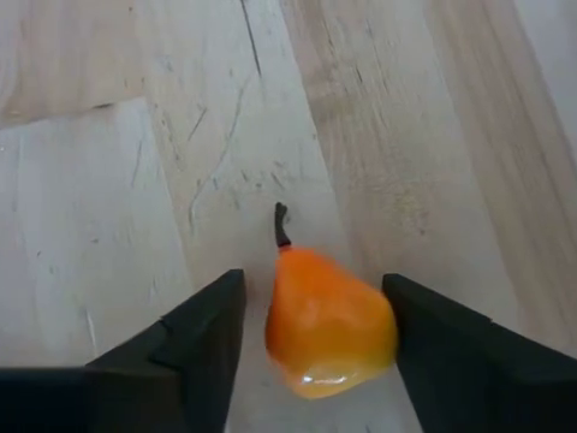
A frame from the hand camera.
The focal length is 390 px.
(1) Looking at this photo, what's the depth of the glossy orange pear-shaped fruit near column 326, row 318 (centimetres)? Just the number.
Solution: 8.5
(2) What's the depth of the spot at column 385, row 404 in this frame (centimetres)? Just the number.
Solution: 10.9
(3) How far back from the lens is the spot at column 384, row 221 (centimetres)? Just the number.
Solution: 11.5
